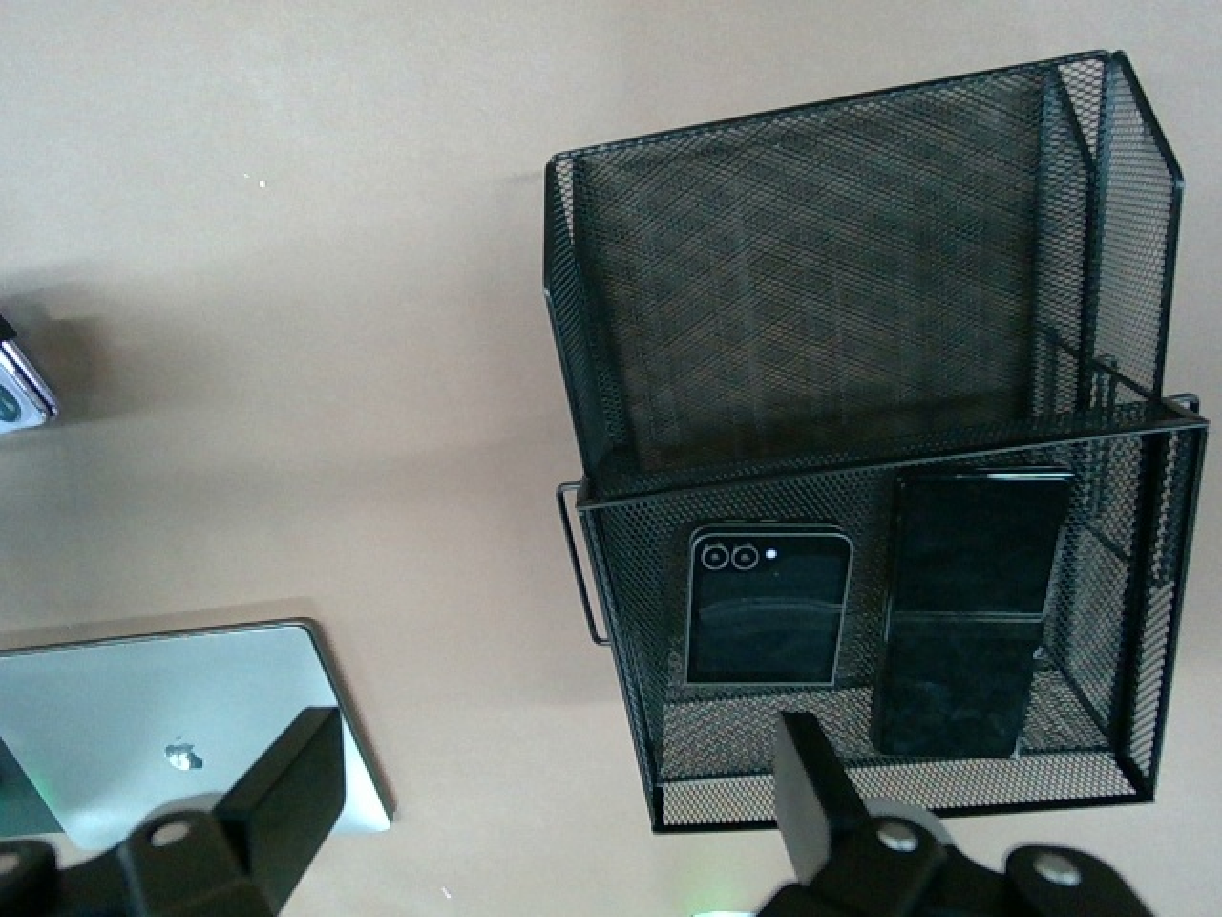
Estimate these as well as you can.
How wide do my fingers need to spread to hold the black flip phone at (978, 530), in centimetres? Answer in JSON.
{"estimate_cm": 6.9}

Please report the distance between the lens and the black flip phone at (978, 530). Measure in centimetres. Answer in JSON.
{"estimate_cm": 31.7}

